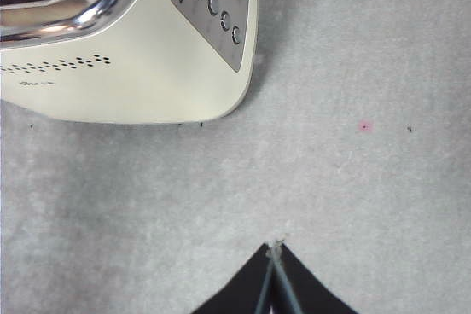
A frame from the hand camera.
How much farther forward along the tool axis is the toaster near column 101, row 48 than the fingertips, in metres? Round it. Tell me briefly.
Roughly 0.12 m ahead of the tips.
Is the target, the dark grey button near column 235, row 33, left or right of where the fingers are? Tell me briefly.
Left, that's it.
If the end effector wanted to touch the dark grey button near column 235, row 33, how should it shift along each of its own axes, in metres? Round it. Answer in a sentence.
Go 0.04 m to the left, 0.07 m up and 0.22 m forward.
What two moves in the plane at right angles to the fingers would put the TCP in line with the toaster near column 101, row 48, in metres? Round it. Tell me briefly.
0.10 m to the left and 0.06 m up.
